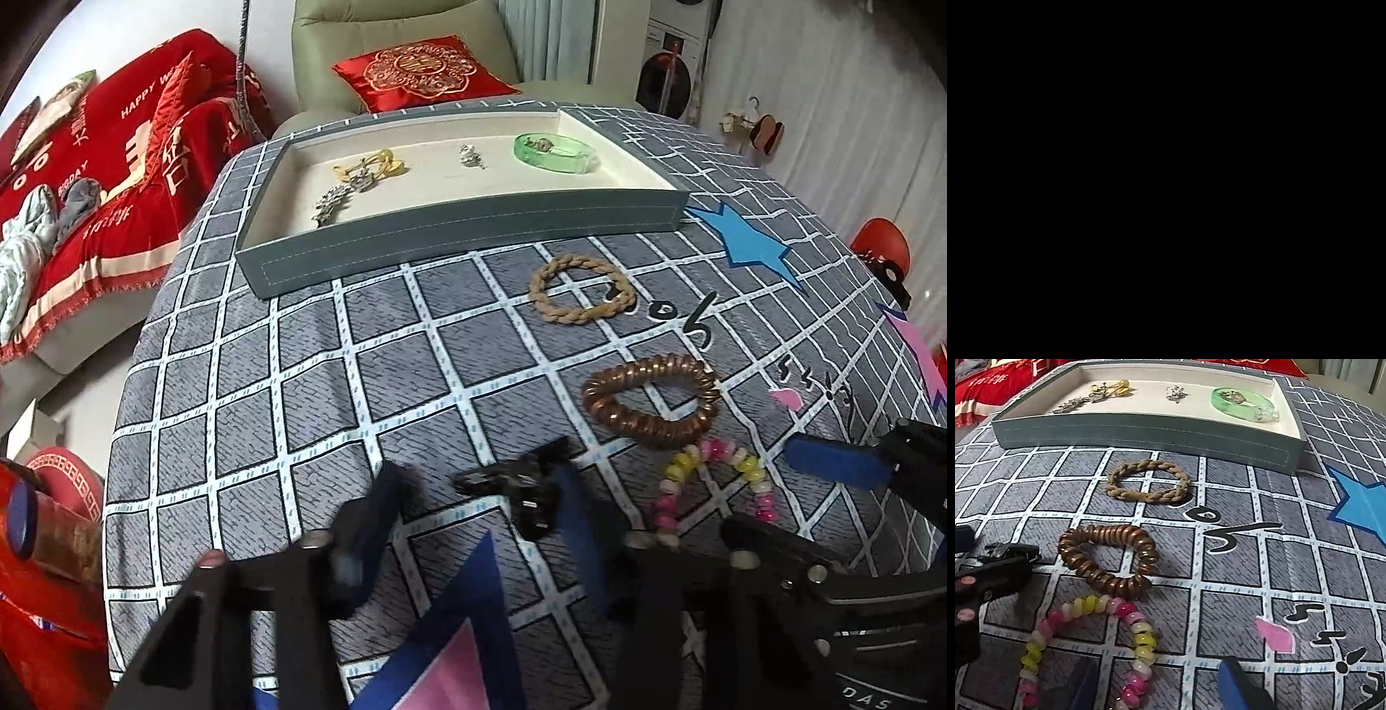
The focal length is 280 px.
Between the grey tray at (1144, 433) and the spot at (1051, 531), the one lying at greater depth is the grey tray at (1144, 433).
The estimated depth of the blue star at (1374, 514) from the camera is eight inches.
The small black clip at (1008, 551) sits six inches from the camera.
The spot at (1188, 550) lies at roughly six inches from the camera.
